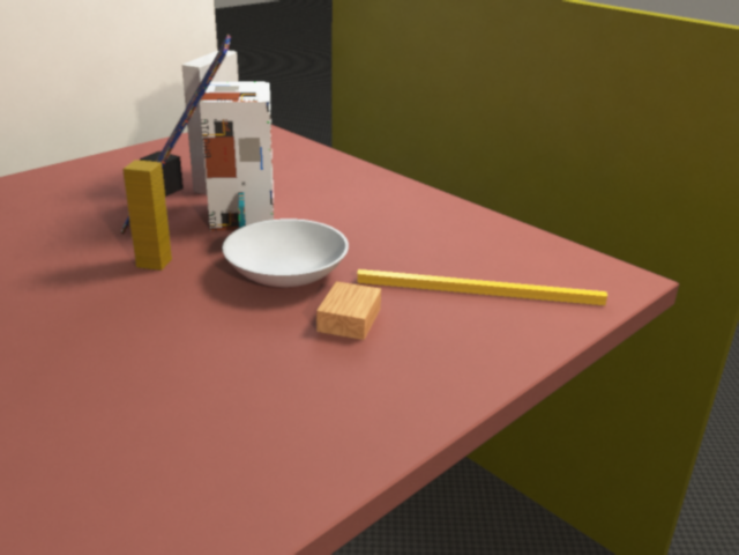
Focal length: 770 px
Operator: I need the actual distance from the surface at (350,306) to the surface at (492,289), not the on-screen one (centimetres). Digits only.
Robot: 17
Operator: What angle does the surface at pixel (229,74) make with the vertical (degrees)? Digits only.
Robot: 0
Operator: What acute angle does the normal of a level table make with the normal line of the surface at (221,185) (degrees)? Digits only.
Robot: 90
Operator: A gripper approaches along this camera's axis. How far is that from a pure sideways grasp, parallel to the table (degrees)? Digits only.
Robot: 29
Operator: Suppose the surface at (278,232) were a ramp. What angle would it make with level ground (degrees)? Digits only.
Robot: 53
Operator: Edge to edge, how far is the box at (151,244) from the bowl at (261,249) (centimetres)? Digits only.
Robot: 7
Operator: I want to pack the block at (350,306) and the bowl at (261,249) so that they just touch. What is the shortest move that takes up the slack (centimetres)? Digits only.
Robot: 2
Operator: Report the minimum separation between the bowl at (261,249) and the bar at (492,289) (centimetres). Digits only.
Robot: 2
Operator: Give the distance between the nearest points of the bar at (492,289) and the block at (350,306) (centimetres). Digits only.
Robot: 5
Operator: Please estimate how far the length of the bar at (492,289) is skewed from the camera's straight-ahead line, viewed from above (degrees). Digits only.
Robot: 83
